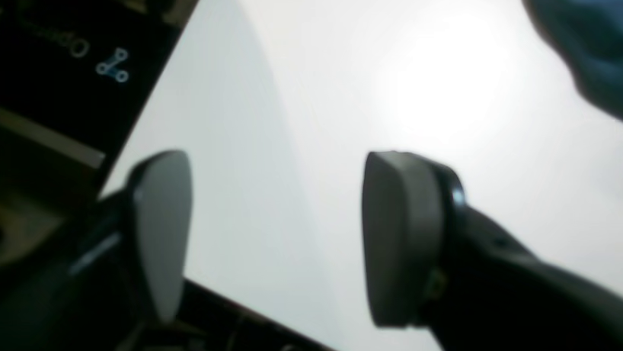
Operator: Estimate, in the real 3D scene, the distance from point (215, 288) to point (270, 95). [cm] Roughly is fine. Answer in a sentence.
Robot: A string stretched from point (215, 288) to point (270, 95) would measure 12 cm.
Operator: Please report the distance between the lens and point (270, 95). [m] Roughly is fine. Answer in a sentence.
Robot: Point (270, 95) appears at a camera distance of 0.27 m.
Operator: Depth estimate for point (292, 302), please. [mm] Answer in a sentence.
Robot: From the lens, point (292, 302) is about 233 mm away.
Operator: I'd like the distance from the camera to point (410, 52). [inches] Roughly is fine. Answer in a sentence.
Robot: Along the camera's viewing axis, point (410, 52) is 10 in out.
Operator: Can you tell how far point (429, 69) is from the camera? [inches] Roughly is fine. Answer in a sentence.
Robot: Point (429, 69) sits 10 in from the camera.
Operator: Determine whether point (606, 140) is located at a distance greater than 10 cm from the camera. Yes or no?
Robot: yes
